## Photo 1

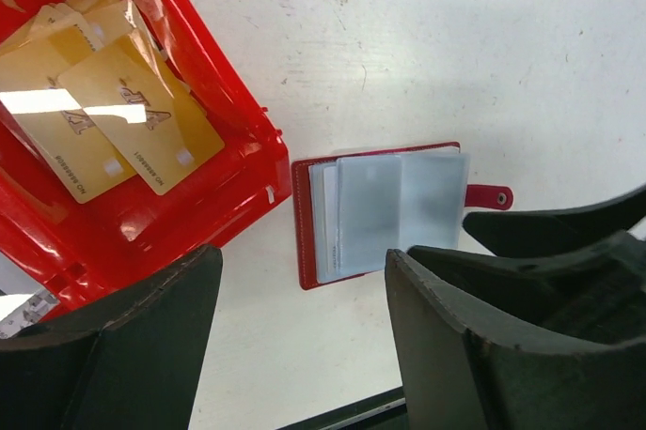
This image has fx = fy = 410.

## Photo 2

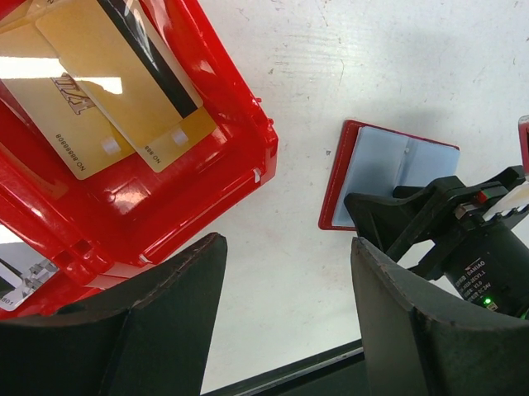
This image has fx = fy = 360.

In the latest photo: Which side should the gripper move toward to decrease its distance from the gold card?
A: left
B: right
A
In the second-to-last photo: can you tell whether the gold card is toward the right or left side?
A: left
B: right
A
